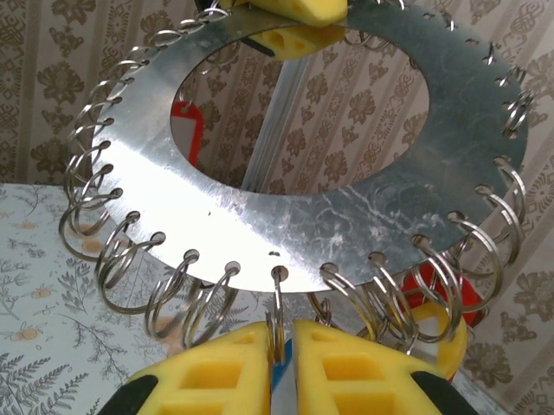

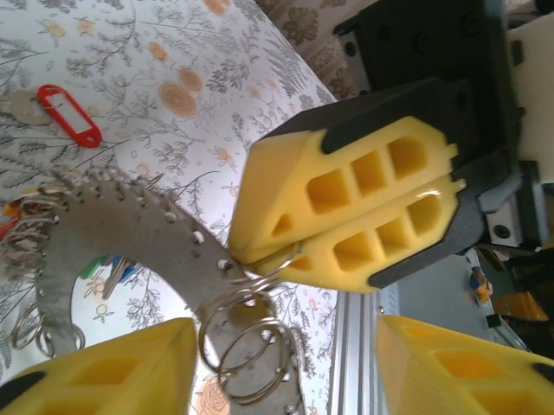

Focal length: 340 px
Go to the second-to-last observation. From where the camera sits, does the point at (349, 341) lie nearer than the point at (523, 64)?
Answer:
yes
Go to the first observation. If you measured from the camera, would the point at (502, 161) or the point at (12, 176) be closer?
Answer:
the point at (502, 161)
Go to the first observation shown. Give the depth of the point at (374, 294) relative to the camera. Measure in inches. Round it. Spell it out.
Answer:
three inches
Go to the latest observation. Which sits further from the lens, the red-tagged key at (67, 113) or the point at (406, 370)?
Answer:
the red-tagged key at (67, 113)
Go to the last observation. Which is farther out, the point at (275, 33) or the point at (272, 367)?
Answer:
the point at (275, 33)
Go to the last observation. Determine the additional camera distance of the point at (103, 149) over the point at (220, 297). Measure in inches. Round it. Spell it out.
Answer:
six inches
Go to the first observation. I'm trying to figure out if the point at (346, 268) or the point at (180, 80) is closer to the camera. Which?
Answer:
the point at (346, 268)
